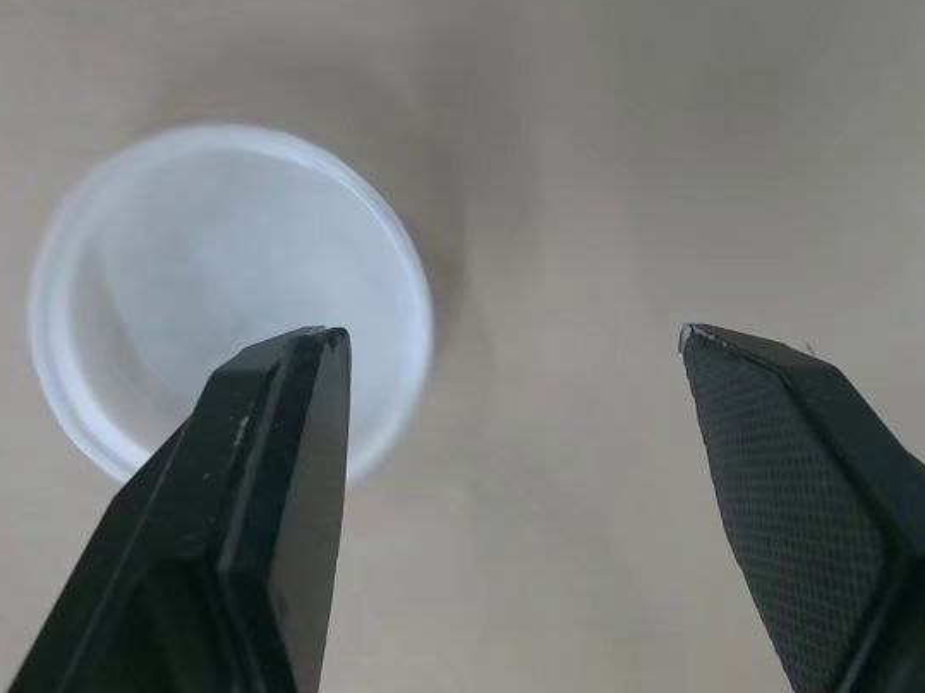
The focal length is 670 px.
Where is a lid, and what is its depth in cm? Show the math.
Position in the image: (229, 299)
Opposite edges: (28, 301), (431, 307)
Span in the image = sqrt((431 - 28)^2 + (307 - 301)^2) = 403 px
Physical span: about 7.6 cm
Distance = focal length * physical span / span in the image = 670 * 7.6 / 403 = 12.6 cm
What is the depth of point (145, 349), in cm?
12.9
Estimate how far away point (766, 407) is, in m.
0.076
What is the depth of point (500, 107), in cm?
13.5
